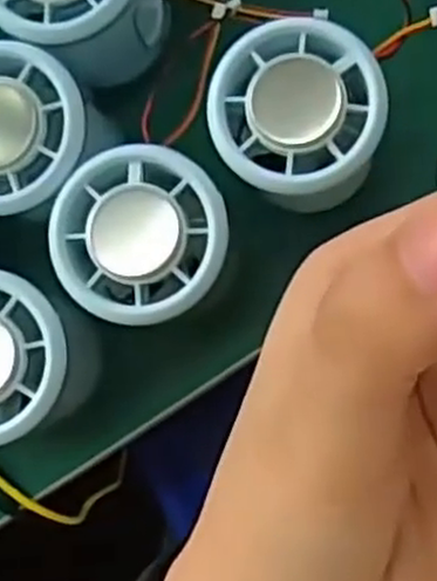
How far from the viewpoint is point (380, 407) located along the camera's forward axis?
0.14m

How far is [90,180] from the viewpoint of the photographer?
28.0 centimetres

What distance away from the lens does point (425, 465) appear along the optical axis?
0.601 feet

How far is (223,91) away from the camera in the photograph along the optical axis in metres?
0.28

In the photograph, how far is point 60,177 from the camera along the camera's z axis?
28.4 centimetres

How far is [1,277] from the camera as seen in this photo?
0.28m

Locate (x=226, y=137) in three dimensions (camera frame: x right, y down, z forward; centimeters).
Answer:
(0.3, -5.0, 28.0)

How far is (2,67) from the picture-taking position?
299mm

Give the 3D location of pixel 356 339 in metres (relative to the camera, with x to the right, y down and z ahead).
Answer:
(0.021, 0.007, 0.129)

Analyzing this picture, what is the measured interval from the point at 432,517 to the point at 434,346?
7.0 cm

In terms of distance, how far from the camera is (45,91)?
0.29 m

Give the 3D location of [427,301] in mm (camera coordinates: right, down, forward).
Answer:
(31, 2, 124)

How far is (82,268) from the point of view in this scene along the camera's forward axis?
0.28 metres
